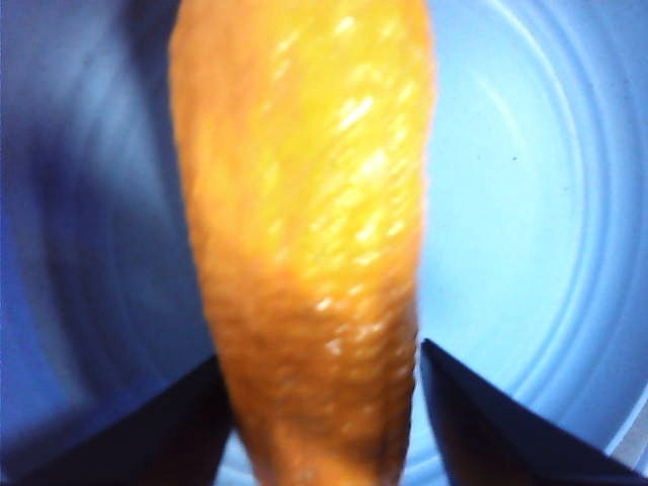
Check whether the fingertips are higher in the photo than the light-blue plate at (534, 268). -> No.
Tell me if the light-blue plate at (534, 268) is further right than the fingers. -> Yes.
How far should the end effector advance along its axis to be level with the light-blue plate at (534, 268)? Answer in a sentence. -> Only counting the approach direction, the light-blue plate at (534, 268) is forward of the fingertip plane by 5.1 cm.
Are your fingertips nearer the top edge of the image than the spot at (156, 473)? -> Yes.
